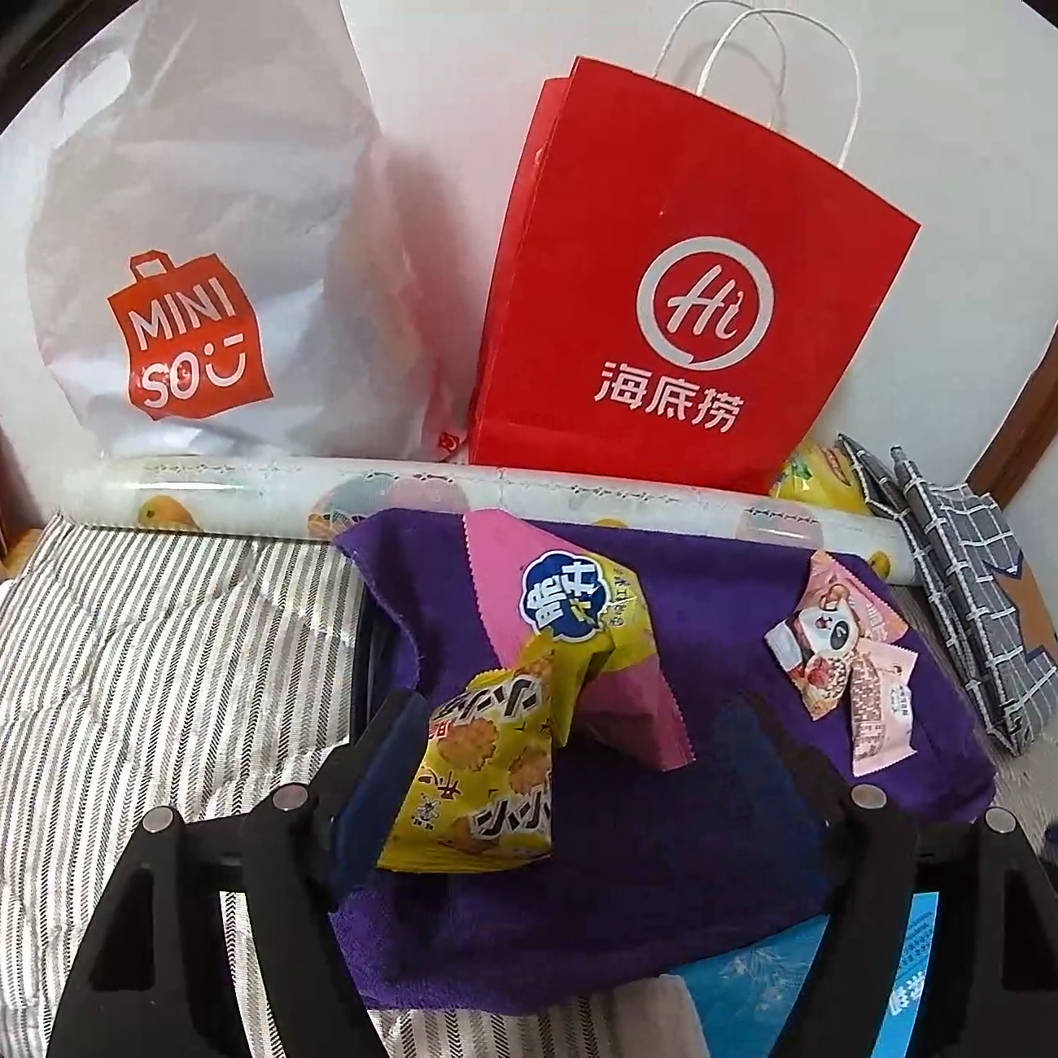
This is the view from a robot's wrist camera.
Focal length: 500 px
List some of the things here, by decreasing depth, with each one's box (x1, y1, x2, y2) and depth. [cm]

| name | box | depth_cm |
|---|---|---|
| yellow snack bag | [770, 438, 870, 515] | 39.4 |
| red paper bag | [470, 58, 918, 493] | 24.4 |
| small pink snack packet | [850, 640, 918, 778] | 23.6 |
| white plastic roll | [63, 457, 916, 584] | 21.8 |
| pink snack bag | [462, 509, 694, 771] | 19.1 |
| purple towel | [334, 509, 993, 1013] | 16.8 |
| yellow snack bag | [378, 634, 591, 873] | 13.4 |

